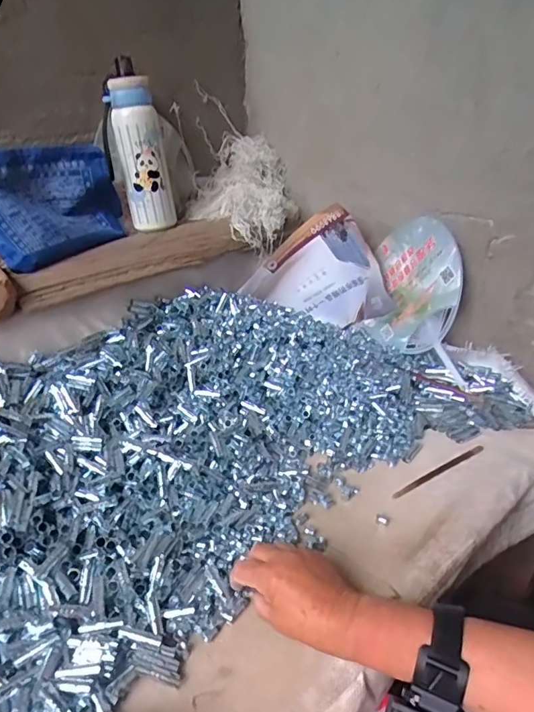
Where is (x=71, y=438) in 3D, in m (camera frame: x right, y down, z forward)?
(-0.252, 0.107, 0.612)

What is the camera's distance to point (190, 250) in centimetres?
80.4

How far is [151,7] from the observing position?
781mm

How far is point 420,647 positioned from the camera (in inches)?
13.78

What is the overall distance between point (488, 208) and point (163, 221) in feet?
1.635

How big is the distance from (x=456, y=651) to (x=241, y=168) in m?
0.845

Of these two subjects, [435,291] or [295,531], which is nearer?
[295,531]

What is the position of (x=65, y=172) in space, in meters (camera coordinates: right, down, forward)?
(-0.308, -0.278, 0.748)

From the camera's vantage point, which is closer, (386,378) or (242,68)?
(386,378)

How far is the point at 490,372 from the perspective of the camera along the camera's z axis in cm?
75.7

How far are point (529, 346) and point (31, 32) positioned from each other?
0.838 metres

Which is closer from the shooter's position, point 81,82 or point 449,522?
point 449,522

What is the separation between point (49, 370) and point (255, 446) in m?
0.313

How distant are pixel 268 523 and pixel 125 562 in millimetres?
161

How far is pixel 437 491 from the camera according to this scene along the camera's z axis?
57.6 cm

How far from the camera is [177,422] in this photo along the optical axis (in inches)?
26.78

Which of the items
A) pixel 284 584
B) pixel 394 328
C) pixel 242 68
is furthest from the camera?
pixel 242 68

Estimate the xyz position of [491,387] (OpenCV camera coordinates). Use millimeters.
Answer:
(343, 50, 741)

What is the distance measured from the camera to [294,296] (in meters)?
0.959

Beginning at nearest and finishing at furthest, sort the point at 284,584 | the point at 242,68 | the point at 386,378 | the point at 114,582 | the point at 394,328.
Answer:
1. the point at 284,584
2. the point at 114,582
3. the point at 386,378
4. the point at 394,328
5. the point at 242,68

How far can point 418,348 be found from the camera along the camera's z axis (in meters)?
0.800

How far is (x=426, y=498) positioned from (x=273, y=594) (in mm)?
251

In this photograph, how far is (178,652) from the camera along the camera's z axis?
0.413m
